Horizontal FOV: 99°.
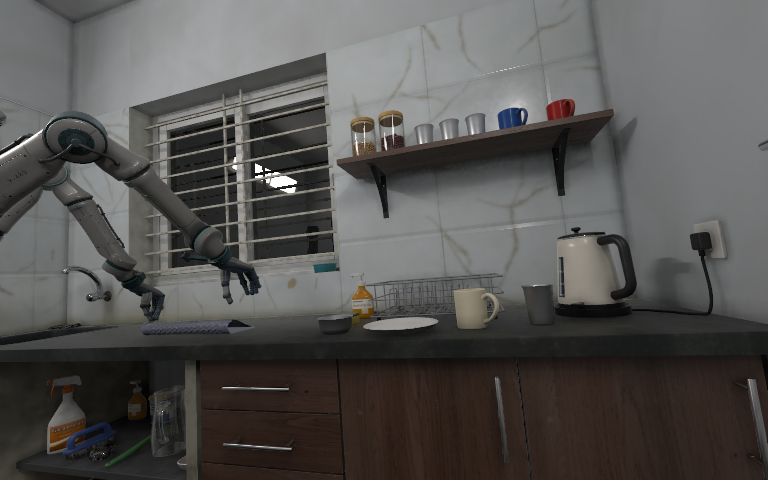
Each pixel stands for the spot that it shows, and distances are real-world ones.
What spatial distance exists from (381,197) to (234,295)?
863 mm

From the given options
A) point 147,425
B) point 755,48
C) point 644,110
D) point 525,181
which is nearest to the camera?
point 755,48

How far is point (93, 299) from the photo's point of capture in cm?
172.6

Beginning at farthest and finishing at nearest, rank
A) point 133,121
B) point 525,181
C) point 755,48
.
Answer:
point 133,121 → point 525,181 → point 755,48

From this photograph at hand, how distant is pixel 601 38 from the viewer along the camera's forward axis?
3.917ft

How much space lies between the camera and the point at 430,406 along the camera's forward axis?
0.761 m

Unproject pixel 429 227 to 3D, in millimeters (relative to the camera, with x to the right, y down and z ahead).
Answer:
(187, -51, 1351)

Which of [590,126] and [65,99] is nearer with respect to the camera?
[590,126]

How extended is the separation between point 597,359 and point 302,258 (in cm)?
125.9

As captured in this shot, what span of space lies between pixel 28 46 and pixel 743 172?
3.105 metres

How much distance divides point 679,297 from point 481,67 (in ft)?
3.459

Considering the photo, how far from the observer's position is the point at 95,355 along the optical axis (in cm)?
100.2

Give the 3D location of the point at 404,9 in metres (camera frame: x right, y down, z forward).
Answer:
(0.091, -1.028, 1.466)

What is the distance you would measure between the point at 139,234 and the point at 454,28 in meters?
1.948

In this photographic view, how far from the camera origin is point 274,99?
1.826m

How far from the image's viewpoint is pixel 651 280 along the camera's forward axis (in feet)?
3.381

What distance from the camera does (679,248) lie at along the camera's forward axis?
2.859ft

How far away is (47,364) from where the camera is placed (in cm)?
130.4

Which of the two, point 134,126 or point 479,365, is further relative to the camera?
point 134,126

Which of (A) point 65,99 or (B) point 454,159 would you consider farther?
(A) point 65,99

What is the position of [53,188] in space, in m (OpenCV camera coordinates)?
(-1.016, -0.158, 1.010)

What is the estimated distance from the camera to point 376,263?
1.400 metres

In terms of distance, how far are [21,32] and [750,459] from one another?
3327mm
